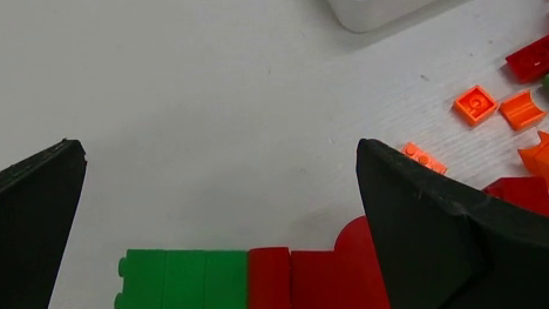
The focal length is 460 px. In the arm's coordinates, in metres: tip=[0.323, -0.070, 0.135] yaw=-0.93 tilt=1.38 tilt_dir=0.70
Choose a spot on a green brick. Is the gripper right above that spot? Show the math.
Green brick: at (183, 286)
Going straight down, the gripper lands at: (287, 227)
Error right in the picture ≈ -0.040 m
Error up in the picture ≈ -0.033 m
Picture right, in the arm's axes = (cos(yaw), sin(yaw)) = (cos(-0.93), sin(-0.93)) = (0.598, -0.802)
Picture up, in the arm's axes = (-sin(yaw), cos(yaw)) = (0.802, 0.598)
Move = error right · picture right + error up · picture up = -0.040 · (0.598, -0.802) + (-0.033) · (0.802, 0.598) = (-0.050, 0.012) m
Goal = tip + move = (0.323, -0.070) + (-0.050, 0.012) = (0.273, -0.058) m
Length of the move = √((-0.050)² + 0.012²) = 0.051 m
Lined up (within 0.02 m)? 0.051 ≥ 0.02, so no
